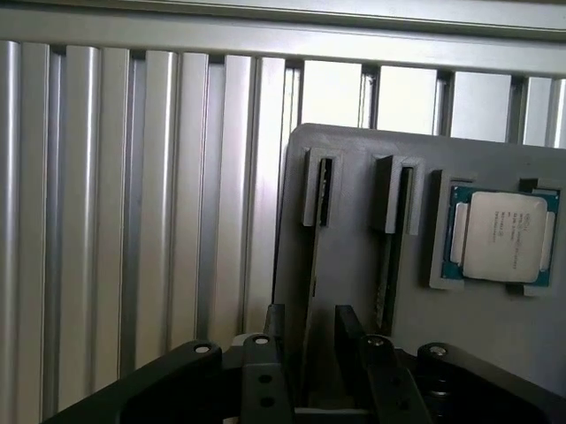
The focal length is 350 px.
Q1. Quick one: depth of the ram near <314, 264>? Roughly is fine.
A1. 15 centimeters

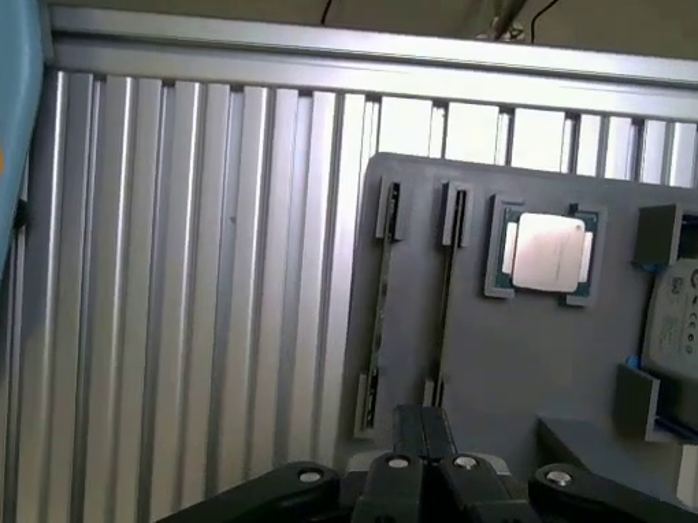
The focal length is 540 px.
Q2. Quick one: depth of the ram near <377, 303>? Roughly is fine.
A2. 30 centimeters

